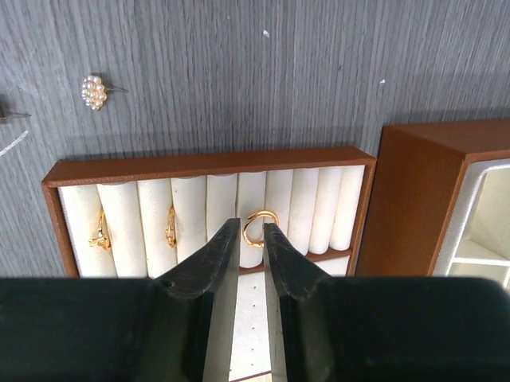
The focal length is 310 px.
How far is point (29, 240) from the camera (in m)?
0.152
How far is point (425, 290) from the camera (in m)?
0.033
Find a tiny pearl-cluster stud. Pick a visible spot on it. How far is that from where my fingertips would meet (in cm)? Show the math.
Where the fingertips would meet: pixel (250, 228), depth ≈ 14.9 cm
Tiny pearl-cluster stud: pixel (94, 91), depth ≈ 12.6 cm
Ahead = object depth − fingertip depth = 12.6 − 14.9 = -2.3 cm
Right of the fingertips ≈ -6.3 cm
Down from the fingertips ≈ -5.9 cm
Total distance = √(ahead² + right² + down²) = √((-2.3)² + (-6.3)² + (-5.9)²) = 8.9 cm
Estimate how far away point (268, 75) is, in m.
0.153
